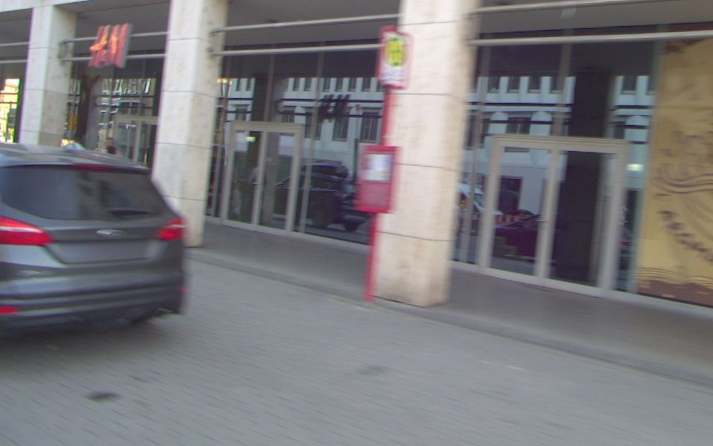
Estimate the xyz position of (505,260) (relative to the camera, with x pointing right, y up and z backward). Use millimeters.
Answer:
(4221, -1020, -16992)

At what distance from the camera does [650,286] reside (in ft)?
29.0

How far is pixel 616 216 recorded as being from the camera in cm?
917

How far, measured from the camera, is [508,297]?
8.81 m

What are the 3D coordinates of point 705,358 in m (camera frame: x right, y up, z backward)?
(3.65, -1.36, -6.10)

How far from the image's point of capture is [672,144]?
867 centimetres

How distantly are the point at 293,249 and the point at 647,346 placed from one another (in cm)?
733

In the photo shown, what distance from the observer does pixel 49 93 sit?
45.5 ft

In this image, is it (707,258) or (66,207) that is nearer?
(66,207)

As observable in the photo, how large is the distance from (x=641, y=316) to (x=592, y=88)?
5586 millimetres

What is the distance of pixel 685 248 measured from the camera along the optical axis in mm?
8555

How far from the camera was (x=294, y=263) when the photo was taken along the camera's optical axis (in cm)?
1038

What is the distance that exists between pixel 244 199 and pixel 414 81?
11.2m

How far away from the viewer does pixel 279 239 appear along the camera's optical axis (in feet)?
45.7

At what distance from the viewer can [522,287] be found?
10.0 meters

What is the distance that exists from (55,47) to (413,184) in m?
9.83

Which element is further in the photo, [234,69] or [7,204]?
[234,69]

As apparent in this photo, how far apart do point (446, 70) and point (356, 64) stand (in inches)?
303

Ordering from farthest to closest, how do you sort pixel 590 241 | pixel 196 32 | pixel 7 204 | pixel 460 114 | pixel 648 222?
pixel 590 241 → pixel 196 32 → pixel 648 222 → pixel 460 114 → pixel 7 204

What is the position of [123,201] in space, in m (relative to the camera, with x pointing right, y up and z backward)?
(-1.70, 0.16, -4.80)

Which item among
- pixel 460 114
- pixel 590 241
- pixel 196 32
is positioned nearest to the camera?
pixel 460 114

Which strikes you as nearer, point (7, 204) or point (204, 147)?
point (7, 204)

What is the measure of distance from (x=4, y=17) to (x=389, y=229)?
12208mm
